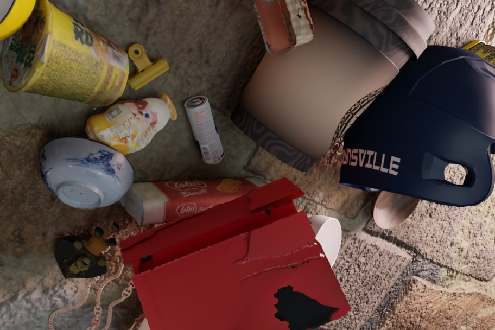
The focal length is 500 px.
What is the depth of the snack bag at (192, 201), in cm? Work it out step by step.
Edges: (127, 191), (266, 183)
Physical size: about 19.7 cm
Size in pixels = sqrt((266 - 127)^2 + (191 - 183)^2) = 139 px
Depth = focal length * physical size / size in pixels = 500 * 19.7 / 139 = 70.9 cm
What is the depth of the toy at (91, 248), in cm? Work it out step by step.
Edges: (55, 245), (115, 245)
Physical size: about 7.9 cm
Size in pixels = 115 - 55 = 60 px
Depth = focal length * physical size / size in pixels = 500 * 7.9 / 60 = 65.8 cm
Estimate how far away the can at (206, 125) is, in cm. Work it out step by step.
Edges: (193, 96), (216, 163)
Physical size: about 9.7 cm
Size in pixels = sqrt((216 - 193)^2 + (163 - 96)^2) = 71 px
Depth = focal length * physical size / size in pixels = 500 * 9.7 / 71 = 68.3 cm
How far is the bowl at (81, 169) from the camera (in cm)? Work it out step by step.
Edges: (40, 173), (133, 173)
Physical size: about 11.0 cm
Size in pixels = 133 - 40 = 93 px
Depth = focal length * physical size / size in pixels = 500 * 11.0 / 93 = 59.1 cm
